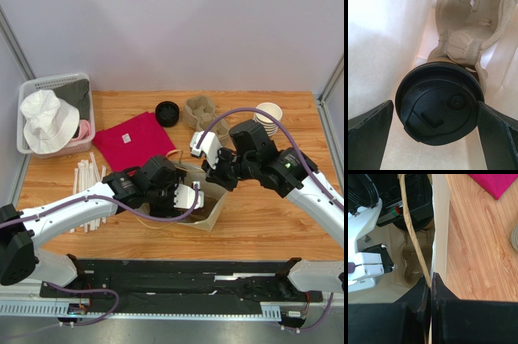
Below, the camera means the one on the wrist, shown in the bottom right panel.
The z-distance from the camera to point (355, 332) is 3.0 centimetres.
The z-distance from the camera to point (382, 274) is 11.9 centimetres.
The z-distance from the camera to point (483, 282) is 41.6 centimetres.
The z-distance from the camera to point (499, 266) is 42.0 centimetres.
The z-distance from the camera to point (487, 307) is 3.4 centimetres.
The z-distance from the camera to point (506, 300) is 42.8 centimetres.
